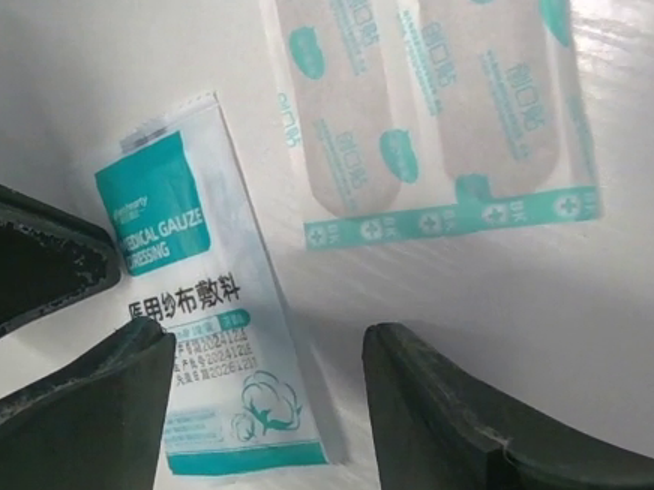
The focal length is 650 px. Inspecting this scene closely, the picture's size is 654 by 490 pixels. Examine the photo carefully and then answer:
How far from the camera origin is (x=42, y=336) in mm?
210

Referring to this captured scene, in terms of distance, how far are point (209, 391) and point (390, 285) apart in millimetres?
66

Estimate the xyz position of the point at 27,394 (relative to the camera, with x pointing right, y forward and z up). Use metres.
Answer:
(-0.046, 0.095, -0.023)

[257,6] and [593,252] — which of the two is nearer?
[593,252]

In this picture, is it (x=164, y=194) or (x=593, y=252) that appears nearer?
(x=593, y=252)

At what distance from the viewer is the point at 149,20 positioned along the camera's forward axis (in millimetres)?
164

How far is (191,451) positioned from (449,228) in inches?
4.13

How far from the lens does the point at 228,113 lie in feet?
0.521

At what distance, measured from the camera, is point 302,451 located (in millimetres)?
170

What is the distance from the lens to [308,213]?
0.508ft

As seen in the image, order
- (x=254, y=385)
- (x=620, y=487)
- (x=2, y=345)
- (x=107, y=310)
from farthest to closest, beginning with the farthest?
(x=2, y=345) → (x=107, y=310) → (x=254, y=385) → (x=620, y=487)

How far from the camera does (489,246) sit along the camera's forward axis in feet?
0.449

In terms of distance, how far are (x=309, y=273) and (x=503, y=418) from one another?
0.076m

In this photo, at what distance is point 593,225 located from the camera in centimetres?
12.7

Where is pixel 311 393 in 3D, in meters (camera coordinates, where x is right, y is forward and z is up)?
(-0.004, 0.165, -0.038)

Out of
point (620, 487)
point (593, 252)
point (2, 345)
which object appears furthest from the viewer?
point (2, 345)

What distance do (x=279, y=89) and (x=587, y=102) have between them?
66mm

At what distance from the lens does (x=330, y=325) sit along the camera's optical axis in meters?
0.158

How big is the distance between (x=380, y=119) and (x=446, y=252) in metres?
0.032

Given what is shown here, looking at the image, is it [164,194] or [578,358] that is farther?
[164,194]

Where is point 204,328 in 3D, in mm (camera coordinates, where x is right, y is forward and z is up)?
(-34, 177, -23)

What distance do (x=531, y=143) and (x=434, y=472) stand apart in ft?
0.222

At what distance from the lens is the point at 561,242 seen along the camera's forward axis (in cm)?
13.0
